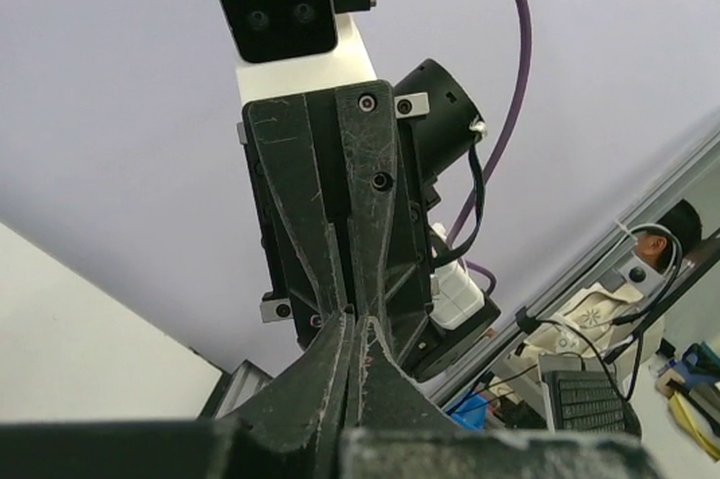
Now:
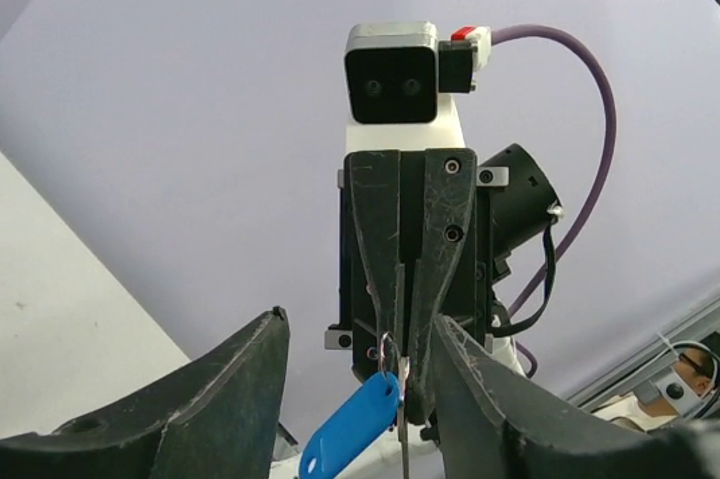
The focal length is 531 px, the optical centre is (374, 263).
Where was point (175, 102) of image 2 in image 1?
[77, 70]
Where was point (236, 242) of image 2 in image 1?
[179, 206]
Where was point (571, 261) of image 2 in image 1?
[520, 164]
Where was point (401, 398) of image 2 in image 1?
moved
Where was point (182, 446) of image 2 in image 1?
on the gripper
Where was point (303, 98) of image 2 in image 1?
[212, 41]
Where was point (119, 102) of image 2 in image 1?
[17, 80]
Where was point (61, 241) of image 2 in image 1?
out of view
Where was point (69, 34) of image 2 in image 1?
out of view
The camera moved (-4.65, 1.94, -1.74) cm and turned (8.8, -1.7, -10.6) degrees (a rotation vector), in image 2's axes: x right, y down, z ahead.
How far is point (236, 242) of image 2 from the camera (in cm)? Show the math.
In image 1: (179, 206)
Lens distortion: small
Without the rotation = (179, 206) rotated by (-8.8, 1.7, 10.6) degrees = (204, 255)
Disparity in x = 204 − 236 = -32 px
Pixels from centre = 204 − 374 = -170 px
Depth = (focal length × move right − pixels from centre × move ahead) / disparity = (531 × (-4.65) − (-170) × (-1.74)) / (-32) = (-2469.15 − 295.8) / (-32) = -2764.95 / (-32) = 86.4 cm
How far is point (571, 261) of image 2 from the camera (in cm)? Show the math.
In image 1: (520, 164)
Lens distortion: small
Without the rotation = (520, 164) rotated by (-8.8, 1.7, 10.6) degrees = (543, 275)
Disparity in x = 543 − 571 = -28 px
Pixels from centre = 543 − 374 = 169 px
Depth = (focal length × move right − pixels from centre × move ahead) / disparity = (531 × (-4.65) − 169 × (-1.74)) / (-28) = (-2469.15 − (-294.06)) / (-28) = -2175.09 / (-28) = 77.7 cm
